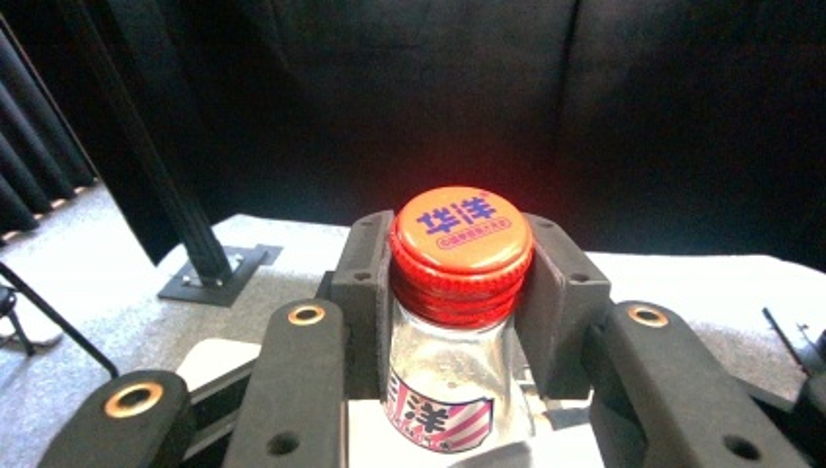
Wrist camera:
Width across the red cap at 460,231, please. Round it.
roughly 3 cm
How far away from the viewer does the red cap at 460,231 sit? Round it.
roughly 9 cm
